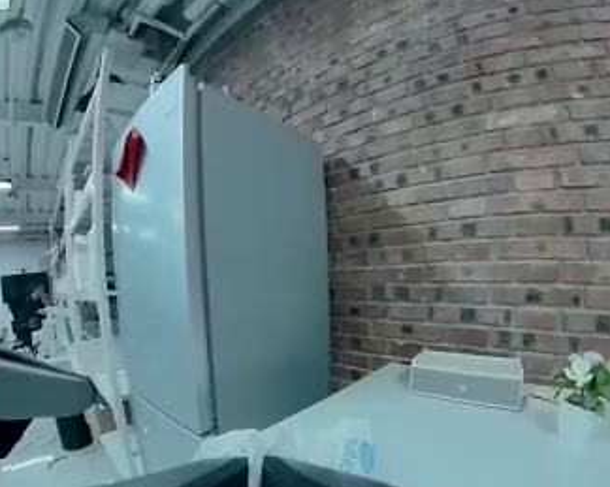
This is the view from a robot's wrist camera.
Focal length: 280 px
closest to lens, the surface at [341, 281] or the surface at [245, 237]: The surface at [245, 237]
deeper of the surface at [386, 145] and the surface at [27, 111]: The surface at [27, 111]
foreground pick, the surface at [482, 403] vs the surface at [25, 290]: The surface at [482, 403]
